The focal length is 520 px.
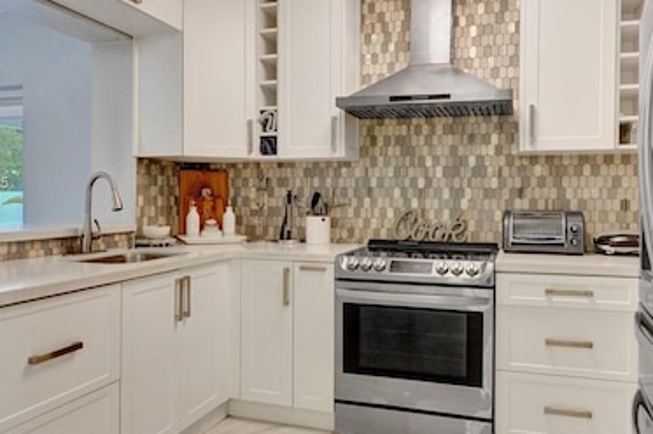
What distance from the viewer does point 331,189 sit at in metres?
3.23

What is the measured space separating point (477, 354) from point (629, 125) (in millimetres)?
1341

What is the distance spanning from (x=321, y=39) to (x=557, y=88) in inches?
51.1

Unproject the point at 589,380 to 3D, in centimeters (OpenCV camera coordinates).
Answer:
(114, 71, 225)

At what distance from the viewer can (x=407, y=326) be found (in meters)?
2.47

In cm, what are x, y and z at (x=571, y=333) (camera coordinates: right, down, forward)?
(108, 51, 226)

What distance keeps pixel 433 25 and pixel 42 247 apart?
2261 mm

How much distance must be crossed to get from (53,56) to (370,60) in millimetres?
2328

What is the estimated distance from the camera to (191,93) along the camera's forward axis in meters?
2.87

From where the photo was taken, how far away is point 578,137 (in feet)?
8.10

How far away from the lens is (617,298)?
7.17 ft

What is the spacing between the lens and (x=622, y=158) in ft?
8.71

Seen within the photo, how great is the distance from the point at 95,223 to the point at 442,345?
1.82m

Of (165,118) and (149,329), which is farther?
(165,118)

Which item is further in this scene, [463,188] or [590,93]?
[463,188]

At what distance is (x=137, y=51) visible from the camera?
2.91m

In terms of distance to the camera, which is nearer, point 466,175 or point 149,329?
point 149,329

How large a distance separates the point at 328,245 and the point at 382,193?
46 cm

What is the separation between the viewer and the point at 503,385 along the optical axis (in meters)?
2.36

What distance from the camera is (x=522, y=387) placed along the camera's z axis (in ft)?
7.67

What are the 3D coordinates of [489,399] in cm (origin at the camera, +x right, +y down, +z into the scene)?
(74, 82, 235)
